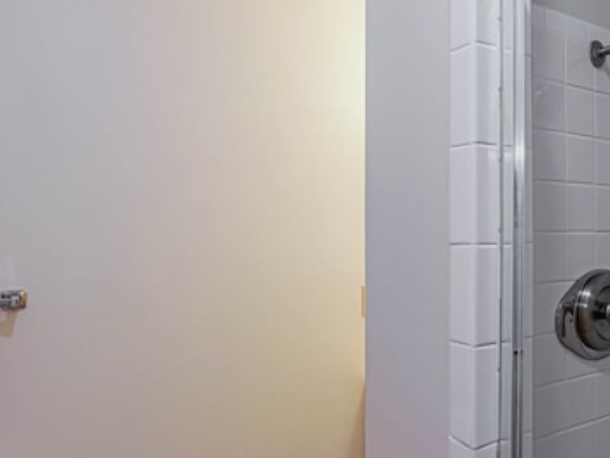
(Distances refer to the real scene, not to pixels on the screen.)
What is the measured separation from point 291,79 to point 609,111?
2.99ft

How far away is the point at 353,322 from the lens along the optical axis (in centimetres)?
175

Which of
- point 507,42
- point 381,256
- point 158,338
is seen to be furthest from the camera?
point 158,338

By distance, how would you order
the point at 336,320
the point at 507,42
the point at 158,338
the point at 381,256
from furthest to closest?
1. the point at 336,320
2. the point at 158,338
3. the point at 381,256
4. the point at 507,42

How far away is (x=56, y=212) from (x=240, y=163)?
49cm

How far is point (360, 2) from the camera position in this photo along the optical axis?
5.77 feet

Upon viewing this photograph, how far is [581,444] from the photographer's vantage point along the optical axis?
98 centimetres

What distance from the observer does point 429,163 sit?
78 centimetres

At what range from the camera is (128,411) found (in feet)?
4.63

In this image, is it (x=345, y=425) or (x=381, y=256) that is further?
(x=345, y=425)

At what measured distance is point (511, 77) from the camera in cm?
70

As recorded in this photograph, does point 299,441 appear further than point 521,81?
Yes

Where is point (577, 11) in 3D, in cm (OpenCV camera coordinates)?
(53, -42, 101)

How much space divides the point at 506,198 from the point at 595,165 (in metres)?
0.44

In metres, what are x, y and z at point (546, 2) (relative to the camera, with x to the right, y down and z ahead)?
(0.45, -0.42, 0.96)

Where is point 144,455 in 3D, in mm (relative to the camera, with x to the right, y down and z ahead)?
(-410, 586, 1426)

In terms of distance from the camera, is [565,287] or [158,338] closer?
[565,287]

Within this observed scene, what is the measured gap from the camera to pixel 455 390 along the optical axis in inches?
28.5

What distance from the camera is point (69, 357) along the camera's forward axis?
1.35 metres

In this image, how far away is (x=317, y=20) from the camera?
5.47 ft

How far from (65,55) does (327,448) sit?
134 centimetres

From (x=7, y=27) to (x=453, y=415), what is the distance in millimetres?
1274

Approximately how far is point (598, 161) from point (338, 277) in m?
0.90
